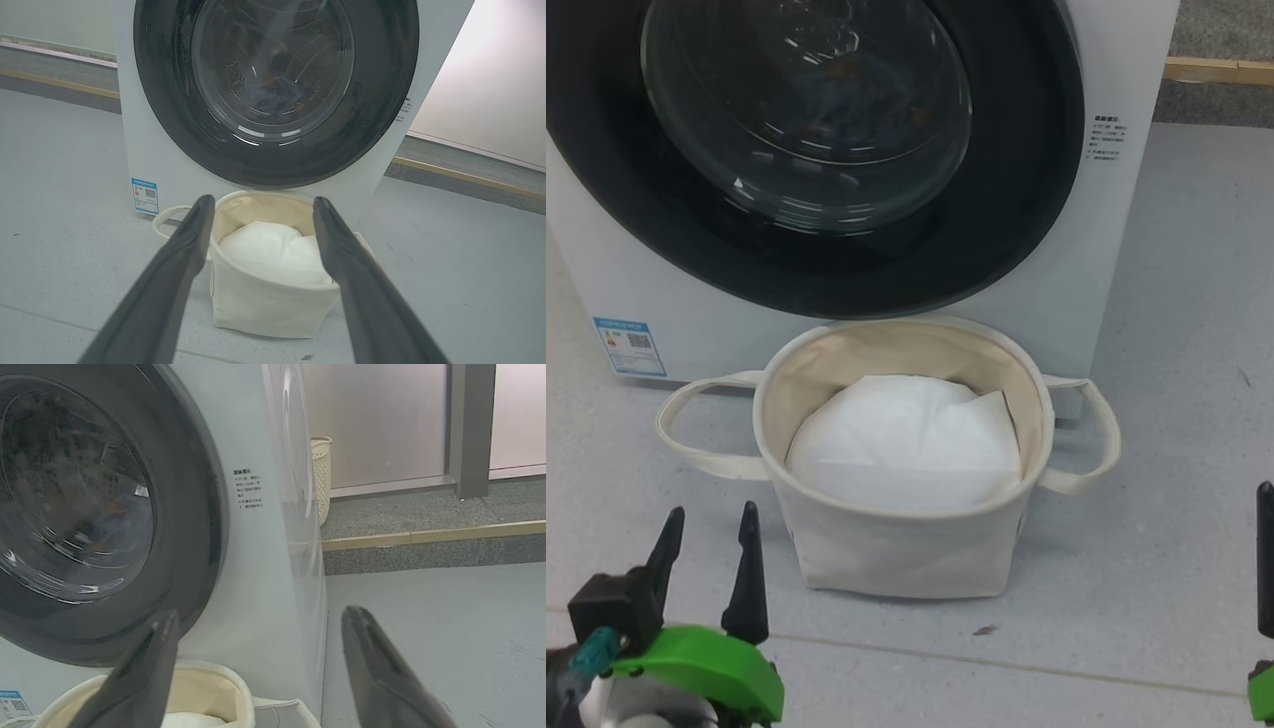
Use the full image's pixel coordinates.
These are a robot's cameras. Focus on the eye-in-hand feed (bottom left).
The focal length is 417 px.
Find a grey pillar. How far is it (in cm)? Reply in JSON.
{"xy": [469, 378], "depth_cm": 110.6}
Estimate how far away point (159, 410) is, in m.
0.428
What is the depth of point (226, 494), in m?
0.493
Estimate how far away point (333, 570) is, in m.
1.211
